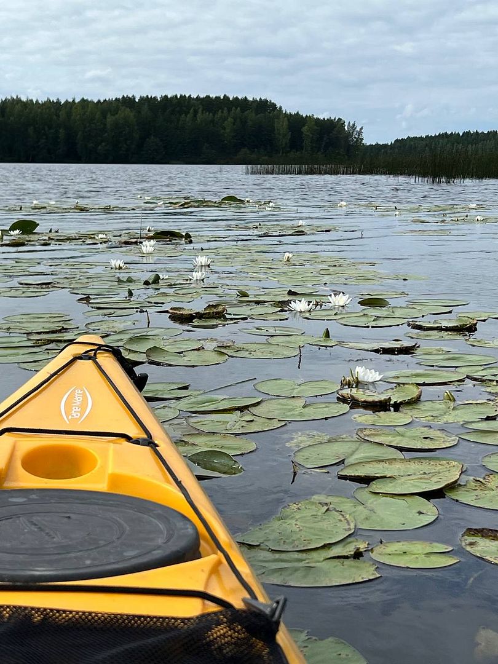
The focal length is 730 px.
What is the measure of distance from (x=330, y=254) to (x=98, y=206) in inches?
325

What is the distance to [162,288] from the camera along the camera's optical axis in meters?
5.43

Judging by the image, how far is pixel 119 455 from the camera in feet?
5.94

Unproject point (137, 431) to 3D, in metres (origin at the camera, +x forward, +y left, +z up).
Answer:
(2.03, 0.31, -0.28)

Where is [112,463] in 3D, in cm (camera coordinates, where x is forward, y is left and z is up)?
(175, 33, -31)

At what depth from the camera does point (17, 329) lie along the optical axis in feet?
13.2

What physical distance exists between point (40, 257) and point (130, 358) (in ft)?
13.4

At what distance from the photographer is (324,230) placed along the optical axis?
402 inches

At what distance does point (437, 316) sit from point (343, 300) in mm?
593

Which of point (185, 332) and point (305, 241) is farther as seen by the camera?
point (305, 241)

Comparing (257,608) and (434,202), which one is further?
(434,202)

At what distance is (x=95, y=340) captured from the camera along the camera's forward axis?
297cm

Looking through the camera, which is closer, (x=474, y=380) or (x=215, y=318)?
(x=474, y=380)

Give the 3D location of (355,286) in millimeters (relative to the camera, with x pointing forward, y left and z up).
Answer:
(5520, -803, 345)

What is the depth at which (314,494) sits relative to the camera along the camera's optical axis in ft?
7.16

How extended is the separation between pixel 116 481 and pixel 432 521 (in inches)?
34.0

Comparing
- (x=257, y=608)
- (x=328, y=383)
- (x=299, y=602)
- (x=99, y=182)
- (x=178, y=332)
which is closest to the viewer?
(x=257, y=608)

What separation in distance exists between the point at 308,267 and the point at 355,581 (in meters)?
4.85

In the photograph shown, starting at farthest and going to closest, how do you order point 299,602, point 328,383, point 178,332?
1. point 178,332
2. point 328,383
3. point 299,602

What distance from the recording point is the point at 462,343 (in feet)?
12.4

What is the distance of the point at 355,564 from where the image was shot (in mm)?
1764

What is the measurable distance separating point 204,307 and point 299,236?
16.2ft

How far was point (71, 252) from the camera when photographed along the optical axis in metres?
7.62
